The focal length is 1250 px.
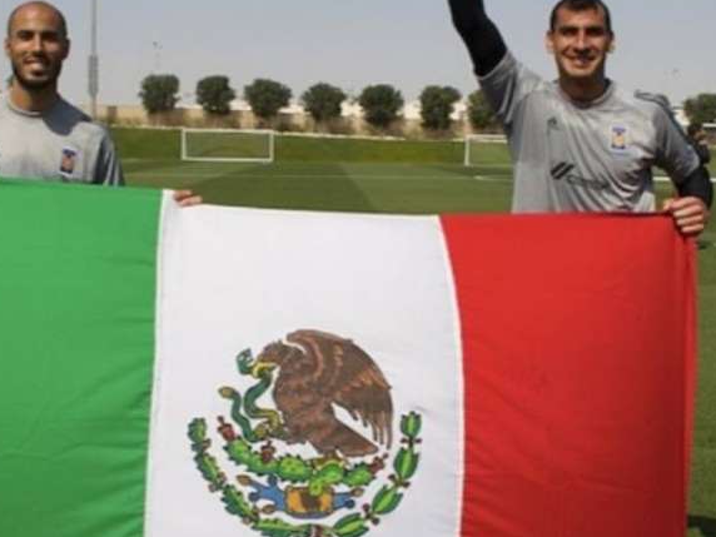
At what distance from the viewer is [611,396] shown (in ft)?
12.5

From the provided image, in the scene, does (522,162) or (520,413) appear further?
(522,162)

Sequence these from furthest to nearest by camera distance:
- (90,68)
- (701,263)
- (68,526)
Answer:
(90,68) > (701,263) > (68,526)

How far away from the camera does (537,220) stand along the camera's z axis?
403 cm

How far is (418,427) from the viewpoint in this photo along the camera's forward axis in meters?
3.70

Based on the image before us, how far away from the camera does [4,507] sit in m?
3.60

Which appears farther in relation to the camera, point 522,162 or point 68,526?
point 522,162

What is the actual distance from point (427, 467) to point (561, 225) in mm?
907

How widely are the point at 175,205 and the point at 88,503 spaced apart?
996 mm

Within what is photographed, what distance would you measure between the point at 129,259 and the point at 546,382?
132 centimetres

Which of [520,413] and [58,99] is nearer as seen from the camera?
[520,413]

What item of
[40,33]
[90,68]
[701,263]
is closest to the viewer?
[40,33]

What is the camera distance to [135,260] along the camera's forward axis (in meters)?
3.82

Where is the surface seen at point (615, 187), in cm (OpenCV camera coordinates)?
(89, -28, 440)

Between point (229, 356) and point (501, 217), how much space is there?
1027mm

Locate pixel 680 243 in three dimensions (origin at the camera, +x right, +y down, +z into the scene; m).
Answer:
(1.04, -0.08, 4.07)

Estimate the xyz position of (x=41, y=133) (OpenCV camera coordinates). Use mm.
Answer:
(-1120, -479, 4406)

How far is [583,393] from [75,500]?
5.05ft

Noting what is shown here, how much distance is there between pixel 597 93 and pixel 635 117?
153 millimetres

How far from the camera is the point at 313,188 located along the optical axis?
1385 inches

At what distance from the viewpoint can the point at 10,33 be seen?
4.29 meters

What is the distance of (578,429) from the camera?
3756 millimetres

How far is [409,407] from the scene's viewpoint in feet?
12.1
